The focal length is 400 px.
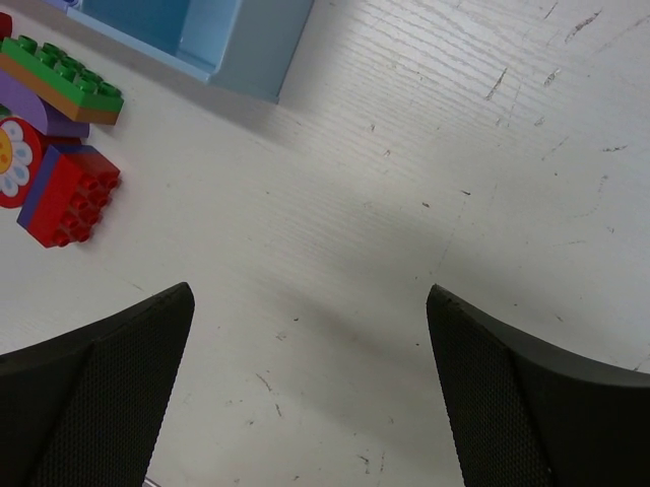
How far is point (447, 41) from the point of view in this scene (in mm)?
201

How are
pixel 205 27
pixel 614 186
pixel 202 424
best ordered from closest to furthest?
pixel 614 186, pixel 205 27, pixel 202 424

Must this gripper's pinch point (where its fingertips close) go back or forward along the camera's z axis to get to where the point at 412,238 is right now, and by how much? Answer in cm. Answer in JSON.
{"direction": "forward", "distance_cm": 7.8}

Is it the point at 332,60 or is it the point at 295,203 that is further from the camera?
the point at 295,203

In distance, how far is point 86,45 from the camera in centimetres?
25.6

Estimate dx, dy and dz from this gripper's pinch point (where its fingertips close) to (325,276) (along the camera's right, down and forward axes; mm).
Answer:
(6, 0, 97)

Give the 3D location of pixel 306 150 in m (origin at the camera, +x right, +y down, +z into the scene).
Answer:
(-0.011, -0.058, 0.233)

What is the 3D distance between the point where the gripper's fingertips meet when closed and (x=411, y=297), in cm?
10.4

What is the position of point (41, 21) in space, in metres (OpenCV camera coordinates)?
(-0.189, -0.151, 0.261)

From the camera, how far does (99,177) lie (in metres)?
0.255

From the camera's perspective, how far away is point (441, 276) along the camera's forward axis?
0.748 ft

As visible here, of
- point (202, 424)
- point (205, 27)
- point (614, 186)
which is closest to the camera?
point (614, 186)

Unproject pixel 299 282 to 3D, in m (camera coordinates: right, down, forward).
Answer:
(-0.017, 0.021, 0.253)

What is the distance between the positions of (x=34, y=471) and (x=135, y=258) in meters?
0.228

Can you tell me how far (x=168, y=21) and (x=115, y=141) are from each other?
90mm

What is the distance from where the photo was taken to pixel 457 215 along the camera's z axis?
0.219 m

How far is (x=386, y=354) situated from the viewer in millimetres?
247

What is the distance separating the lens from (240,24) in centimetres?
16.1

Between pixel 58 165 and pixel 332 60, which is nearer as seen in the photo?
pixel 332 60

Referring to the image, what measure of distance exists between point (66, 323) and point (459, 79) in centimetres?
33.2

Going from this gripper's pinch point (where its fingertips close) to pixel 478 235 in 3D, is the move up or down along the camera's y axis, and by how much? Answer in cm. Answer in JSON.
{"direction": "up", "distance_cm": 2.4}

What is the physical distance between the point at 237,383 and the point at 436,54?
24.3cm

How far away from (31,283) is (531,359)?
0.364 meters

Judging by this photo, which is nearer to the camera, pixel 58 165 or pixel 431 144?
pixel 431 144

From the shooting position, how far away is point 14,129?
24.7cm

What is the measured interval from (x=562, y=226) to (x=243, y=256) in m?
0.185

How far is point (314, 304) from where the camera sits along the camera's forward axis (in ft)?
0.831
